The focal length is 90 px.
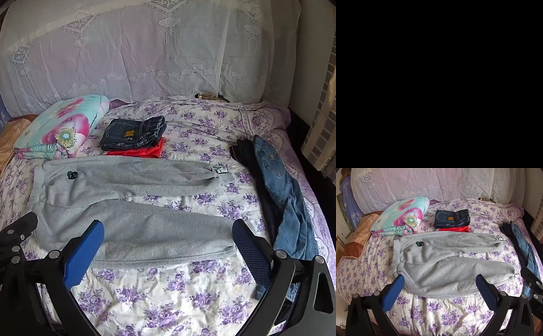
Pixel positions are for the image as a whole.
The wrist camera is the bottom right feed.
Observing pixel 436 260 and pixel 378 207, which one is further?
pixel 378 207

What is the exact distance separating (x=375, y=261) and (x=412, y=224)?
0.335 m

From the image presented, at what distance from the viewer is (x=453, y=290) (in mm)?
312

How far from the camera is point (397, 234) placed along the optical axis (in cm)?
54.5

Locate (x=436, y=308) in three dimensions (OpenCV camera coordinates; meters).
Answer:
(-0.014, 0.228, 0.292)

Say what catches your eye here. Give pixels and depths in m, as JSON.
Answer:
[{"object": "folded flowered quilt", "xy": [401, 217], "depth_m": 0.502}, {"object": "floral bedspread", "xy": [440, 312], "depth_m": 0.282}, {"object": "red garment", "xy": [454, 228], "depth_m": 0.539}]

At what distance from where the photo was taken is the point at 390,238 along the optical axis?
0.547 meters

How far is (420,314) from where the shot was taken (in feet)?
0.917

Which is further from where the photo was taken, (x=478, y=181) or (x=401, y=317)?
(x=478, y=181)

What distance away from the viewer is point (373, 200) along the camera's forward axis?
629 millimetres

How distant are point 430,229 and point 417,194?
1.393 feet

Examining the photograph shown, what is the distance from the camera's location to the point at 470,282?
31.5 cm

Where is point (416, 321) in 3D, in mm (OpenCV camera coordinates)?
(-91, 278, 256)

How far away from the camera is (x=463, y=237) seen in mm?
497

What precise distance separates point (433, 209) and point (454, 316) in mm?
781

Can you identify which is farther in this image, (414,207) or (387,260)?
(414,207)

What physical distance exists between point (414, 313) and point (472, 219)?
70.9cm

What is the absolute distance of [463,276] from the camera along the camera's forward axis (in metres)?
0.369
